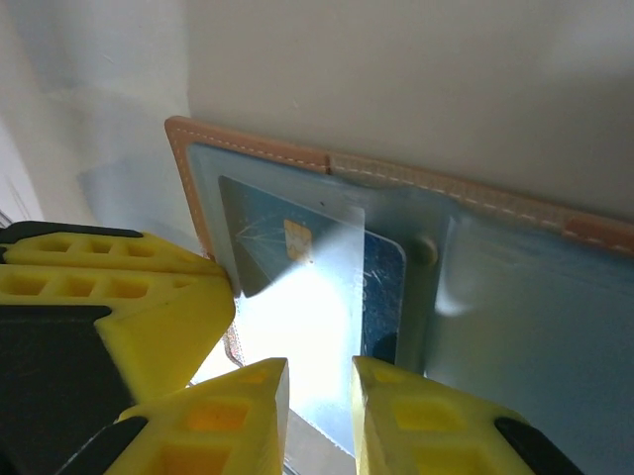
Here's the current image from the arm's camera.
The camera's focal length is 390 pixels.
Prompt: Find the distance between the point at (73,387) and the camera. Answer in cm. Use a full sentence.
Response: The camera is separated from the point at (73,387) by 9.1cm.

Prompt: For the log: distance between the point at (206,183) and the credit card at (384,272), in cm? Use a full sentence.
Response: The credit card at (384,272) lies at a distance from the point at (206,183) of about 5.8cm.

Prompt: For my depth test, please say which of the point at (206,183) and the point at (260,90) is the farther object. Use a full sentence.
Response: Of the point at (206,183) and the point at (260,90), the more distant from the viewpoint is the point at (206,183).

